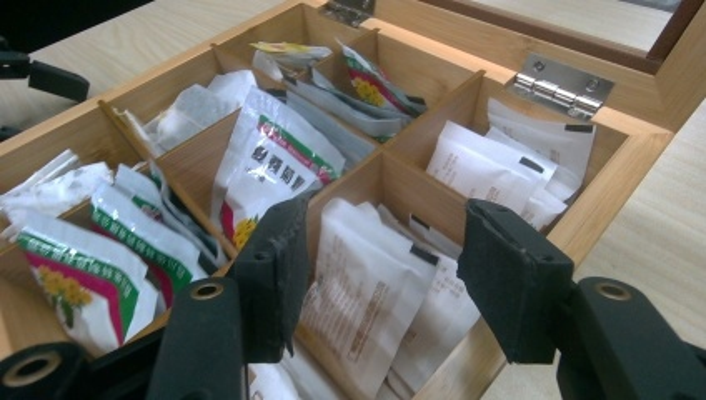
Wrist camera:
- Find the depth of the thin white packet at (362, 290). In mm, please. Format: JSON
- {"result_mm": 128}
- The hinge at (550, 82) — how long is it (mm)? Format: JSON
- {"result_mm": 36}
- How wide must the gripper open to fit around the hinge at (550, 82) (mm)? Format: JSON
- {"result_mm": 19}
